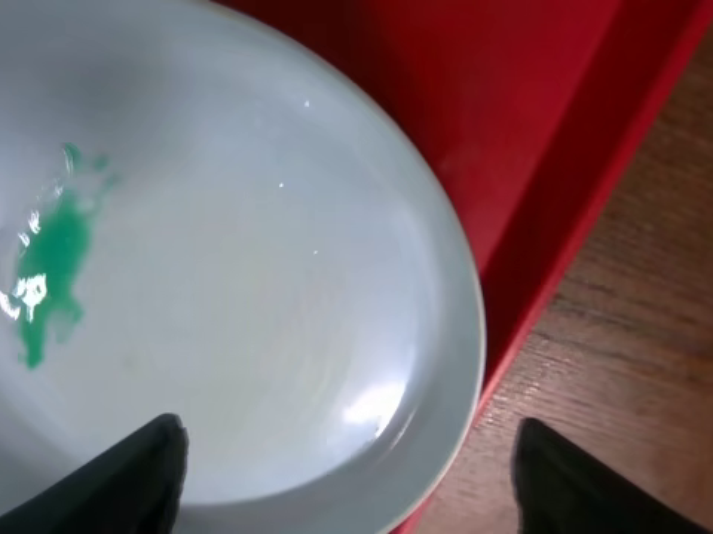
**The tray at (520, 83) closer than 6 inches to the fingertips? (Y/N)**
Y.

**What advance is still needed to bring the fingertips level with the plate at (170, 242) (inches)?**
Approximately 2 inches.

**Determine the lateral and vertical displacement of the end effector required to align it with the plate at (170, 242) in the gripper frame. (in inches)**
2 inches left, then 1 inch up.

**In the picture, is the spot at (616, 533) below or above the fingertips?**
The spot at (616, 533) appears below the fingertips in the picture.

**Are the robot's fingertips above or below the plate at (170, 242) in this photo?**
In the photo, the robot's fingertips are below the plate at (170, 242).

